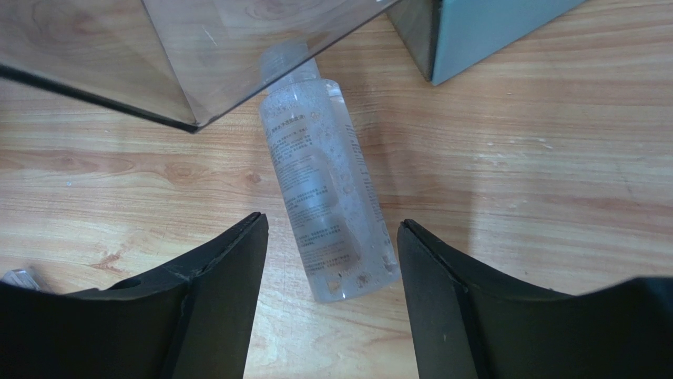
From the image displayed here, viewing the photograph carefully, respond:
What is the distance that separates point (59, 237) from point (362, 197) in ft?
0.69

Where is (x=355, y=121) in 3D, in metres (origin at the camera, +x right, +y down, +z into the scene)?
(0.012, -0.035, 0.178)

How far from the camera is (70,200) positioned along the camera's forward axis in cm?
22.0

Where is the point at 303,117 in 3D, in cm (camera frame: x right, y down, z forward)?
(-1.3, -3.1, 14.7)

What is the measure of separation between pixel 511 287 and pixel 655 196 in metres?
0.12

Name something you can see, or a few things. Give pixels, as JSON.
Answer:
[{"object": "open clear drawer", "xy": [197, 55]}, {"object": "clear bottle", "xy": [327, 213]}]

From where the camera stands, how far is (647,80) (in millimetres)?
147

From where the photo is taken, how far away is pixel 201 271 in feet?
0.29

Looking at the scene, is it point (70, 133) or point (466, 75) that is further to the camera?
point (70, 133)

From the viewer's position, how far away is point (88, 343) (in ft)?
0.14

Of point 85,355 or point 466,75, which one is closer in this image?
point 85,355

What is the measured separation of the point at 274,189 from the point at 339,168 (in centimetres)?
5.6

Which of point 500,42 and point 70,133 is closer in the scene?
point 500,42

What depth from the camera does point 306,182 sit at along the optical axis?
5.63 inches

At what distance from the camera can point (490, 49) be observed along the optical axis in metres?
0.15

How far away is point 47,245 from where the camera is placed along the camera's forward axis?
22.3 centimetres

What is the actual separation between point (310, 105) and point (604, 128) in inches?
5.18

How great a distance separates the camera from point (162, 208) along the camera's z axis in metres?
0.20
